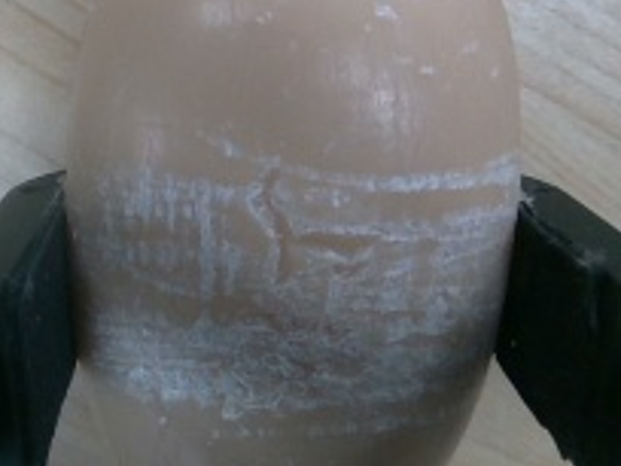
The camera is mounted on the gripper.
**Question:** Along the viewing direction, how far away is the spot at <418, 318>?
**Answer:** ~7.8 cm

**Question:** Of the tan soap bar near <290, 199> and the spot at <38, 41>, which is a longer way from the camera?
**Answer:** the spot at <38, 41>

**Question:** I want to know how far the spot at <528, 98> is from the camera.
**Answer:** ~10.6 cm

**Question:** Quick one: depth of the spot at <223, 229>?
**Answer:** ~7.1 cm

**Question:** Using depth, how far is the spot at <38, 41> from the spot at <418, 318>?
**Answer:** ~6.7 cm

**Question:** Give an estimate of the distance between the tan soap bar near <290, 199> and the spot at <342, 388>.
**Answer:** ~2.4 cm

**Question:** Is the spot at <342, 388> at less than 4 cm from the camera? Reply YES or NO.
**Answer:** NO

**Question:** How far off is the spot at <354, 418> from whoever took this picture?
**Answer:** ~8.1 cm

